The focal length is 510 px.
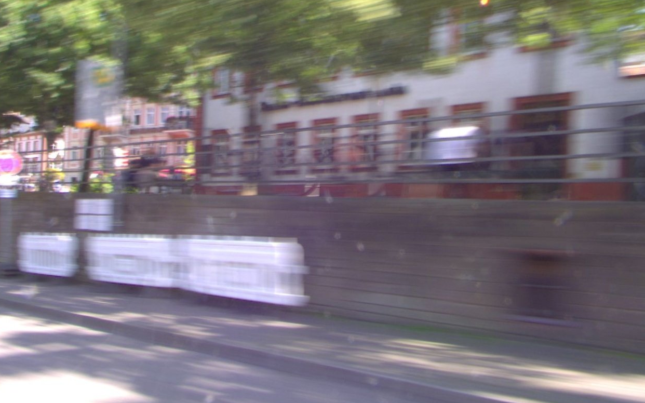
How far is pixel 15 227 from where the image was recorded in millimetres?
12667

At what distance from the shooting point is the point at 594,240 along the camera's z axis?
5.50 metres

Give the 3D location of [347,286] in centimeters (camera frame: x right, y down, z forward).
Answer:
(34, 114, 707)

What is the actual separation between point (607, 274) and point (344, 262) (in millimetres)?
3108

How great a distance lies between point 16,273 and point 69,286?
303 centimetres

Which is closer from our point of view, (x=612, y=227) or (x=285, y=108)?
(x=612, y=227)

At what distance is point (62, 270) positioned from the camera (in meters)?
10.5

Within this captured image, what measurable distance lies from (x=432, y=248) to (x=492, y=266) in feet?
2.43

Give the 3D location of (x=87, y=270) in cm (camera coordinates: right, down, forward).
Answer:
(-510, 144, 1070)

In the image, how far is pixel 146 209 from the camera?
9.64 m

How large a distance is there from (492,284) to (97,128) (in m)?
7.59

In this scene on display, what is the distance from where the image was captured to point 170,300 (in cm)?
856

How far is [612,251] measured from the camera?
213 inches

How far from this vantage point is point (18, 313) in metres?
8.01

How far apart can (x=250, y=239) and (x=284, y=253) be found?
127 centimetres

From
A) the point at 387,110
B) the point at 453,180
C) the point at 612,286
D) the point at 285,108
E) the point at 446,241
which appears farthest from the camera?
the point at 285,108

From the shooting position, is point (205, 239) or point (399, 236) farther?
point (205, 239)

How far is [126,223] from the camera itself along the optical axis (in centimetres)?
1003

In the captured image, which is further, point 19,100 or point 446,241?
point 19,100

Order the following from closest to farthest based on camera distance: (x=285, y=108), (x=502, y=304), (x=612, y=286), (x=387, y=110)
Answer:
1. (x=612, y=286)
2. (x=502, y=304)
3. (x=387, y=110)
4. (x=285, y=108)

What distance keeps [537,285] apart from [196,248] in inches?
202

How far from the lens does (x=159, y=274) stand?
350 inches

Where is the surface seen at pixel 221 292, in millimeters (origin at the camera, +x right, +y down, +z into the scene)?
(-1572, 1357, 7784)
